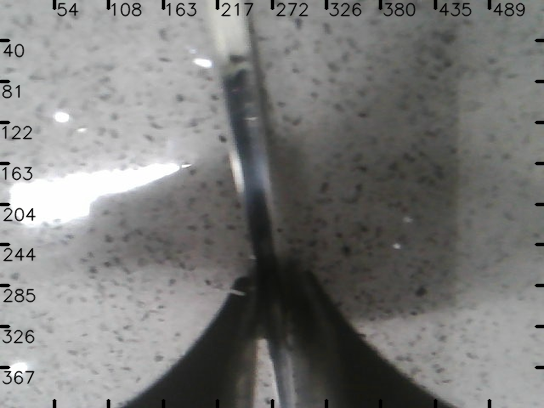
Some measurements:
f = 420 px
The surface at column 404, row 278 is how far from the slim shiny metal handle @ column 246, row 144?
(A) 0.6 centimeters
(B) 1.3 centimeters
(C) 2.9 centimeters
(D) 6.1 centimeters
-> D
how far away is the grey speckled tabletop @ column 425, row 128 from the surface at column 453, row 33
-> 2.4 centimeters
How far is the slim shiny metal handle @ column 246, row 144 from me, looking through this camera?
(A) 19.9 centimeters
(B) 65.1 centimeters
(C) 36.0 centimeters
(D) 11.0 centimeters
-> D
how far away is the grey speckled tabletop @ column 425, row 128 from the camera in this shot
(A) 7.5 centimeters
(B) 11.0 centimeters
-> B
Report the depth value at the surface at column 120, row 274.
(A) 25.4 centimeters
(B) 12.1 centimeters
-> B
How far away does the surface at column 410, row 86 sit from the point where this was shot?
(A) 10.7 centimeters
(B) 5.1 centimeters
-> A
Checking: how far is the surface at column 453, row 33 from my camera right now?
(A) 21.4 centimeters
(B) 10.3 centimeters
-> B
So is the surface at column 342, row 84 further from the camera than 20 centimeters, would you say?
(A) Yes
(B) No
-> B
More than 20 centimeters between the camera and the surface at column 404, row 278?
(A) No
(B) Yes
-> A
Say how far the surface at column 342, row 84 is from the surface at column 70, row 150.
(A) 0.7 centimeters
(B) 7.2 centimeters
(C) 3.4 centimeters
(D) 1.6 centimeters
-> B
